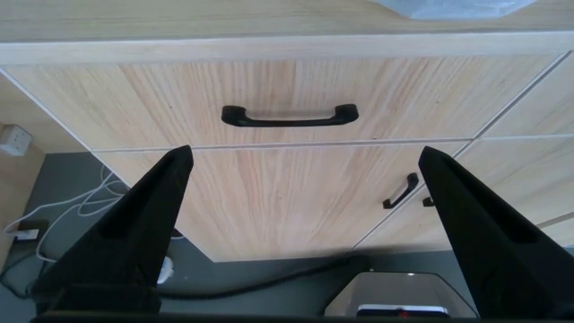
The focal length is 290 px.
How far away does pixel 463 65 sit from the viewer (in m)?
0.251

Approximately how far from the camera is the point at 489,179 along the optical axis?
1.557ft

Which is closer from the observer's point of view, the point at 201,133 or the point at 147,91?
the point at 147,91

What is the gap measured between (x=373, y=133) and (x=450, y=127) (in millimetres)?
86

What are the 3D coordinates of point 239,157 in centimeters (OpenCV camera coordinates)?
(-5.9, -0.8, 35.8)

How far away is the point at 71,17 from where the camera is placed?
21.5 cm

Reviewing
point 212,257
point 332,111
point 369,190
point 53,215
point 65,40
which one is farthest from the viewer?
point 53,215

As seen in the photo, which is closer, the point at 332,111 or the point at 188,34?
the point at 188,34

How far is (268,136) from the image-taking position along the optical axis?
1.064ft

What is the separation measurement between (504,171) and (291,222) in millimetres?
364

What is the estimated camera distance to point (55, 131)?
975mm

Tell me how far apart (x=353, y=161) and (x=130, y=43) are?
27.7cm

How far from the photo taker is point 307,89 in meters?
0.263

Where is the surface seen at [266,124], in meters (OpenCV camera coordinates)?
(-0.020, -0.037, 0.276)

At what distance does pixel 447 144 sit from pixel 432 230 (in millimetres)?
445

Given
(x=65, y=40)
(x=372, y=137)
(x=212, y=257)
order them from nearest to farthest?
(x=65, y=40)
(x=372, y=137)
(x=212, y=257)

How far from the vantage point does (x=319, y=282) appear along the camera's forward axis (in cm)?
94.0

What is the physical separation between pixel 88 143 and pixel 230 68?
0.619ft

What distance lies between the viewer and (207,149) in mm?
337

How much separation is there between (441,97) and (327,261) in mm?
769

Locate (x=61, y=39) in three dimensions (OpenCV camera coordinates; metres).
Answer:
(-0.156, -0.086, 0.206)

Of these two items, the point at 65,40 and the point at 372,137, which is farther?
the point at 372,137

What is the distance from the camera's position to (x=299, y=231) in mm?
657
